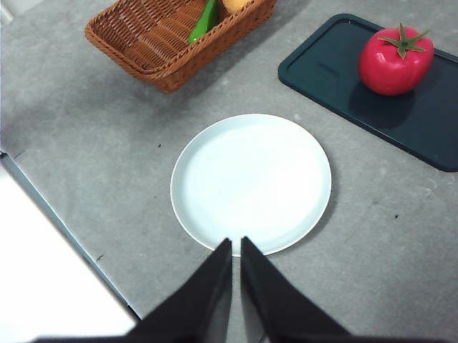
width of the tomato in scene ... 7.5 cm.
the plate located at (252, 176) depth estimate ... 38.8 cm.
the tomato depth (from camera) ... 36.4 cm.
the green vegetable camera range ... 49.4 cm.
distance camera to the black tray ... 38.9 cm.
